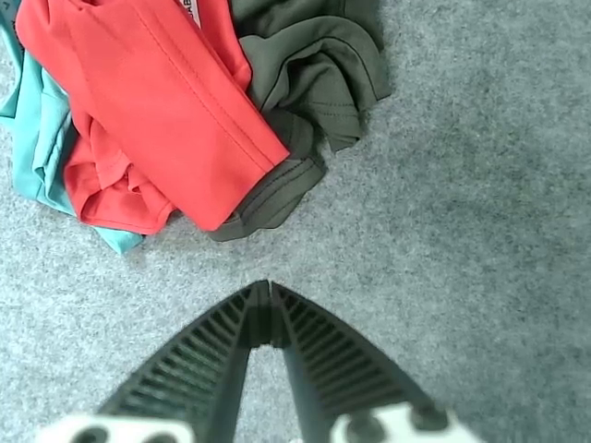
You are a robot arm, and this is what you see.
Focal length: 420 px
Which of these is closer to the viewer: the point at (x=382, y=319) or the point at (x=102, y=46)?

the point at (x=102, y=46)

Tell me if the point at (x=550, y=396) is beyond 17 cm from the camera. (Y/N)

Y

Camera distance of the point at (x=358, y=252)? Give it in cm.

~24.4 cm

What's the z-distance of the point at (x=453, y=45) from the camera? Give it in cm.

~22.6 cm

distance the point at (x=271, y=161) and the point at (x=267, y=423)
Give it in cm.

~16.7 cm

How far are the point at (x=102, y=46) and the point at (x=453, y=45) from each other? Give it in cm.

~17.5 cm

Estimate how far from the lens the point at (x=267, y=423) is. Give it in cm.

~25.7 cm

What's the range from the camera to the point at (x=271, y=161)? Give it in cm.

~18.6 cm

